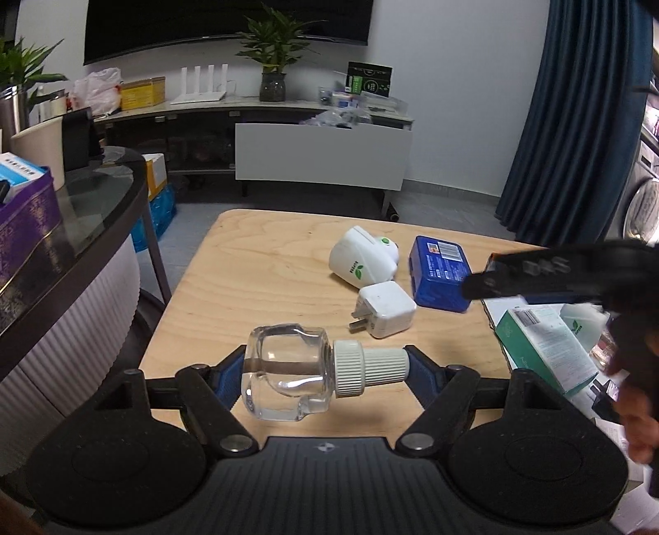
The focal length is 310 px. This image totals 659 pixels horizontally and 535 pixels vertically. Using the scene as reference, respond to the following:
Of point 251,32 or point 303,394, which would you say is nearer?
point 303,394

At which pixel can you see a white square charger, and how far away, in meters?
[385,309], 0.242 meters

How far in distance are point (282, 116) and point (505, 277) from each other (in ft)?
3.459

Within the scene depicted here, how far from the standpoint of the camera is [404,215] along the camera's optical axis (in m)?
1.341

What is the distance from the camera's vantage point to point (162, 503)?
38 millimetres

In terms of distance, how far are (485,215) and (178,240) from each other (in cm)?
149.9

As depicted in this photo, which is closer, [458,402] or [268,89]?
[458,402]

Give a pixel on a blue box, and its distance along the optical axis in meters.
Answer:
(439, 272), 0.283 meters

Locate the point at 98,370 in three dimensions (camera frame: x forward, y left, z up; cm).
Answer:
(30.6, 29.9, -11.6)

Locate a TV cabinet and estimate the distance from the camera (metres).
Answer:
(321, 157), 0.973 metres

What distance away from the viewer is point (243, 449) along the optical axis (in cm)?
5.8

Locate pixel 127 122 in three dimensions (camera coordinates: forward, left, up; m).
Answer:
(0.905, 0.797, 0.633)

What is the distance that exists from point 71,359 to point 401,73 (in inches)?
59.88

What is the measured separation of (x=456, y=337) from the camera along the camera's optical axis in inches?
10.30

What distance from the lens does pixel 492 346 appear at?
256 millimetres

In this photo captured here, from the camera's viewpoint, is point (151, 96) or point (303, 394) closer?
point (303, 394)

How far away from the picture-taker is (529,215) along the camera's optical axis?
1.208m

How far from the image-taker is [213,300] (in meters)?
0.265

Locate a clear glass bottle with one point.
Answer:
(288, 373)

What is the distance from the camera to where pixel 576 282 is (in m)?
0.101

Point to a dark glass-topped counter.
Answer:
[99,198]

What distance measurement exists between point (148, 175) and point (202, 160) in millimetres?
280

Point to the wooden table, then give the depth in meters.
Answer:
(255, 280), 0.293 meters
